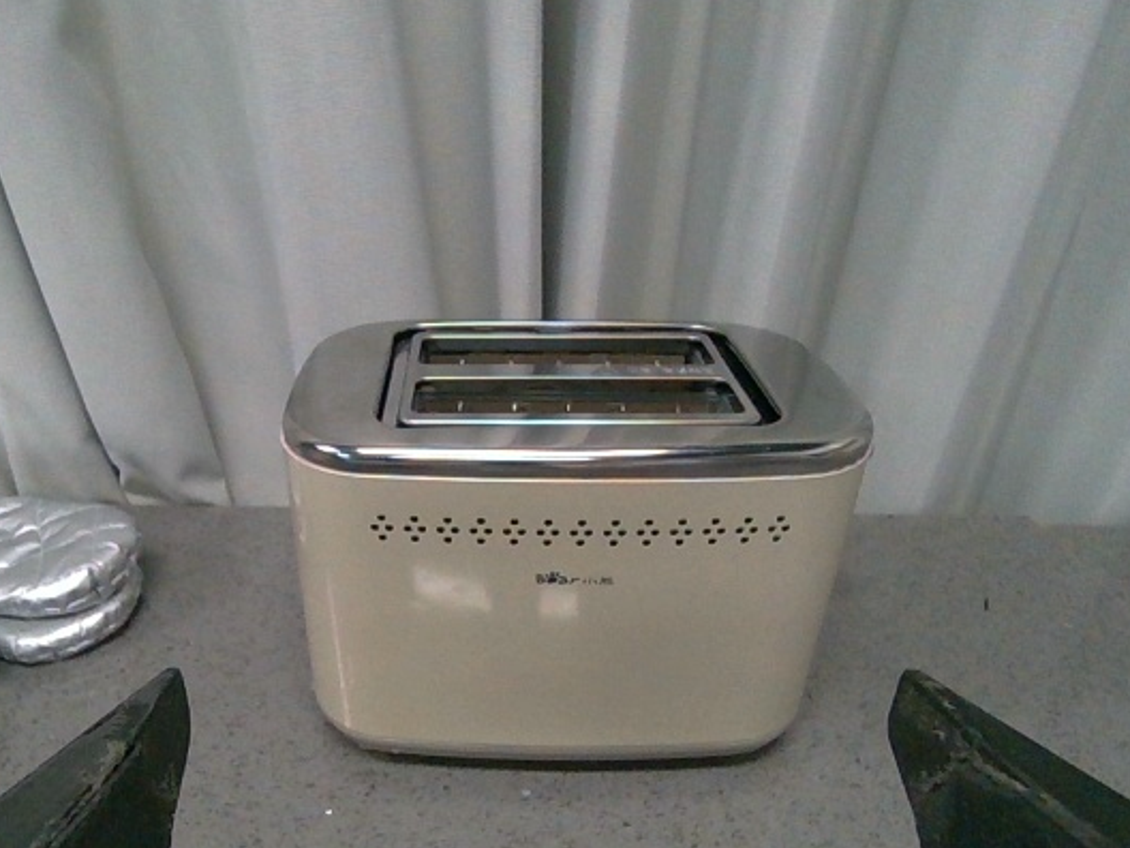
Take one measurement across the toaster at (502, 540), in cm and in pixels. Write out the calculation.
True span ≈ 22.9 cm
Opposite edges: (296, 540), (842, 540)
Span in pixels = 842 − 296 = 546 px
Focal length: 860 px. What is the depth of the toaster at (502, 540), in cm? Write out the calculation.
Distance = focal length × true span ÷ span in pixels = 860 × 22.9 ÷ 546 = 36.1 cm
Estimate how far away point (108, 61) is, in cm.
50.3
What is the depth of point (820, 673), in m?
0.481
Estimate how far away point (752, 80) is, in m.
0.512
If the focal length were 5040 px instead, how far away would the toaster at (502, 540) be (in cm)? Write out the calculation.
Distance = focal length × true span ÷ span in pixels = 5040 × 22.9 ÷ 546 = 211.4 cm
